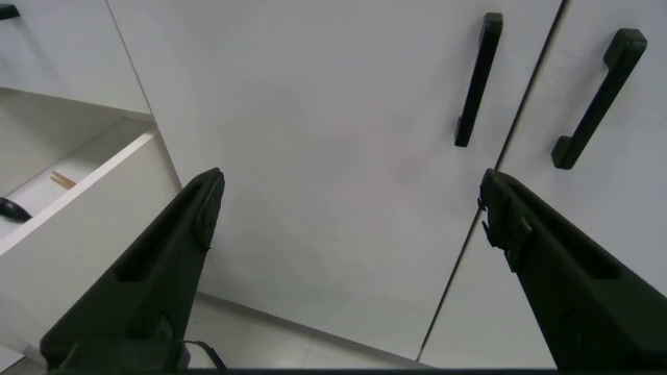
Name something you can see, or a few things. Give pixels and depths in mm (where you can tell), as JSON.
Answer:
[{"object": "spoon", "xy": [10, 208]}, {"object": "chopsticks", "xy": [64, 179], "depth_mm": 584}, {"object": "drawer", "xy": [94, 198], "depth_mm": 393}]

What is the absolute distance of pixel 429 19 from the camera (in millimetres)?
254

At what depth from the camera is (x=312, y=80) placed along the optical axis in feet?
1.05

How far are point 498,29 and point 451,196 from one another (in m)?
0.17

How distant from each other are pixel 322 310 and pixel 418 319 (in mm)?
169

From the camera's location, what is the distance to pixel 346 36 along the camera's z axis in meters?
0.28

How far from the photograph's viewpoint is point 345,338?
648mm

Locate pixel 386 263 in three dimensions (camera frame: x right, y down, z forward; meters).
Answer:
(0.076, 0.102, 0.461)

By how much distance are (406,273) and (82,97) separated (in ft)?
1.61

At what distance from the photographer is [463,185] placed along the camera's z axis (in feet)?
1.12

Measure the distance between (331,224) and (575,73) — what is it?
0.30 meters

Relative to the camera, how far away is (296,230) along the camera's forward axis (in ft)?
1.56

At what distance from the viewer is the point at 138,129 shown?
27.69 inches

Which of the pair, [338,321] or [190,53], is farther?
[338,321]

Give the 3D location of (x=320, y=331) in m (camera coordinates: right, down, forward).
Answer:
(-0.019, 0.290, 0.682)

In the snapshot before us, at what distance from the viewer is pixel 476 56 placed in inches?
9.46

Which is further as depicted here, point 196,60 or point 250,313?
point 250,313

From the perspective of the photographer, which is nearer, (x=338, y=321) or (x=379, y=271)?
(x=379, y=271)
